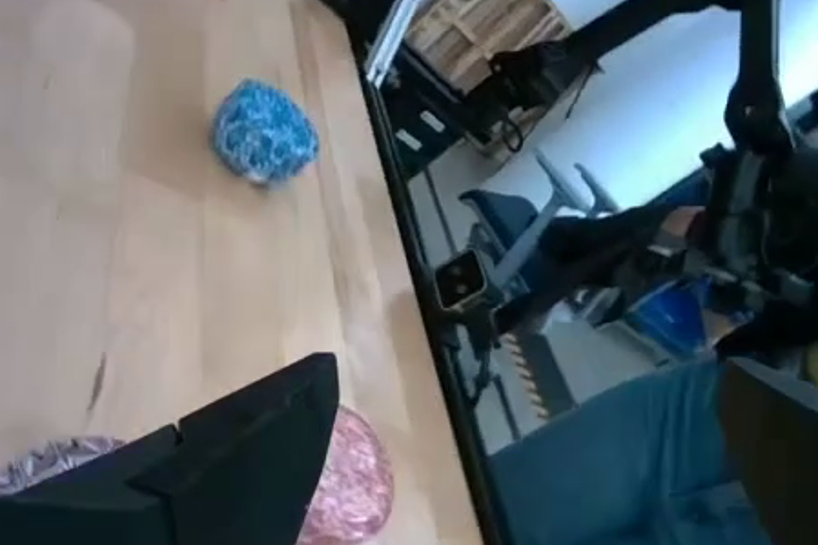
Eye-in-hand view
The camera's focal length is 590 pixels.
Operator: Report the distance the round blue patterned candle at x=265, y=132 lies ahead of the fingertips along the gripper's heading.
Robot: Roughly 0.266 metres ahead of the tips.
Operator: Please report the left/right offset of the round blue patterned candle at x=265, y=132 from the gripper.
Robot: 0.135 metres left.
